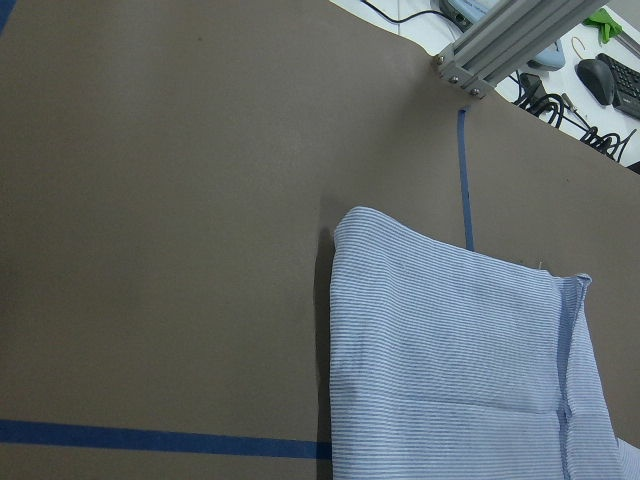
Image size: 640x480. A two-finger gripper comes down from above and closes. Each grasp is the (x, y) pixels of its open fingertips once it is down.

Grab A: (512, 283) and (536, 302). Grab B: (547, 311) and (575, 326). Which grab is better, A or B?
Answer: B

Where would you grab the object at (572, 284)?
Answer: [[547, 268], [587, 306]]

